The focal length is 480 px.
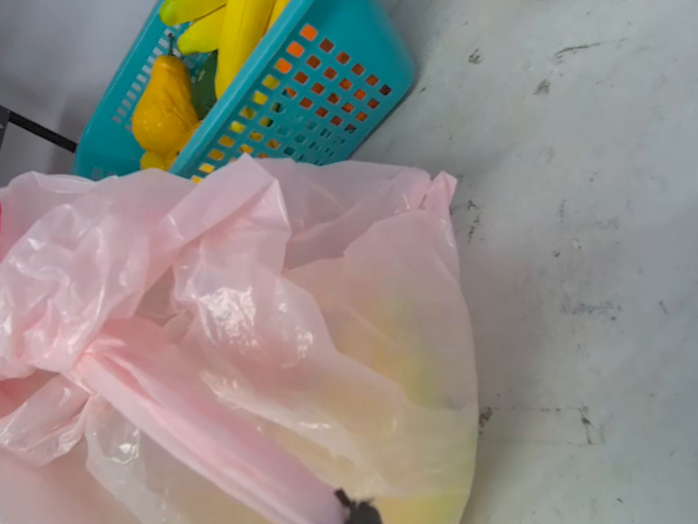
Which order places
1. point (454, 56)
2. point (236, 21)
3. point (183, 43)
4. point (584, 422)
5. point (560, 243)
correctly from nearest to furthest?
1. point (584, 422)
2. point (560, 243)
3. point (454, 56)
4. point (236, 21)
5. point (183, 43)

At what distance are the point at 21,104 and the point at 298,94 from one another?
49.0 centimetres

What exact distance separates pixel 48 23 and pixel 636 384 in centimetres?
60.3

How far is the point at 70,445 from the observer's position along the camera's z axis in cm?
13.0

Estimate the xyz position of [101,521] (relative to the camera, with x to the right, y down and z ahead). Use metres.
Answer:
(-0.069, 0.067, 0.133)

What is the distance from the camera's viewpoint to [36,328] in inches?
4.90

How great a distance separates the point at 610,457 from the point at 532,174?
0.122 metres

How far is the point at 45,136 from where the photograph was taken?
529 millimetres

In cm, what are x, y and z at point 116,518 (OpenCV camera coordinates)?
(-6.5, 6.7, 13.4)

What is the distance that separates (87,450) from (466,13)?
11.72 inches

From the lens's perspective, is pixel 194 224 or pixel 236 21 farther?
pixel 236 21

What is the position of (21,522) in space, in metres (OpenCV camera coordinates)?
(-0.088, 0.065, 0.128)

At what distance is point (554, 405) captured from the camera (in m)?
0.195

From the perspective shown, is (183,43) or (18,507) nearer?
(18,507)

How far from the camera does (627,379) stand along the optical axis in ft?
0.591

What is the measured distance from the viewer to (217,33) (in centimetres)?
40.9

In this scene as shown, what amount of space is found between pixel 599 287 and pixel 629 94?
0.274 ft

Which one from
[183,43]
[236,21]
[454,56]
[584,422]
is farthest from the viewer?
[183,43]

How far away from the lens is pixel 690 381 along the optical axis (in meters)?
0.167

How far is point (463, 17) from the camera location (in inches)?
11.95

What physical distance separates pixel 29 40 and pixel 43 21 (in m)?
0.030

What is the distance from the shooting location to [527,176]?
236 mm

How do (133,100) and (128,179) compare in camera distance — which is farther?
(133,100)
